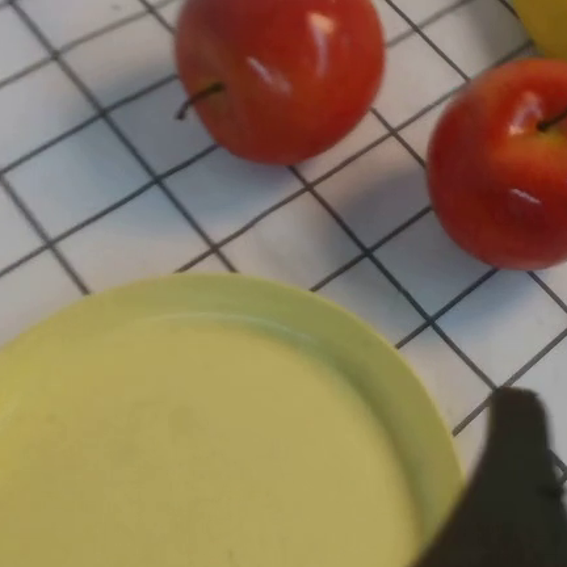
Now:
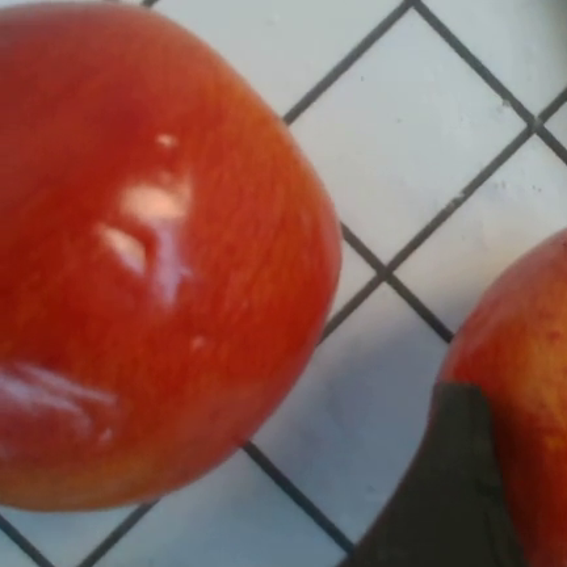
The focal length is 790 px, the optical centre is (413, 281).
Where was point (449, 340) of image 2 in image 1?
[423, 163]
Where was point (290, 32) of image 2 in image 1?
hidden
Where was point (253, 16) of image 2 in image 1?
hidden
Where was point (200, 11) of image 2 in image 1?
hidden
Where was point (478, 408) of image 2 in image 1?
on the gripper
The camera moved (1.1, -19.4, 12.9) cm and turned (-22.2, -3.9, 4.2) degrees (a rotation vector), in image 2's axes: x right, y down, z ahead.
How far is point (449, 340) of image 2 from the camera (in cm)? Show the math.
Same point in image 1: (423, 163)
Lens distortion: small
Without the rotation = (423, 163) rotated by (22.2, 3.9, -4.2) degrees = (461, -191)
Parallax in y = -191 − 340 = -531 px
Pixels from centre = -191 − 281 = -472 px
Depth = (focal length × move down − pixels from centre × move ahead) / parallax = (790 × (-19.4) − (-472) × 12.9) / (-531) = (-15326 − (-6088.8)) / (-531) = -9237.2 / (-531) = 17.4 cm
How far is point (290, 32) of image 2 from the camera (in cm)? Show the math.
Same point in image 1: hidden, so can't triangulate
Depth by eye ≈ 17.5 cm
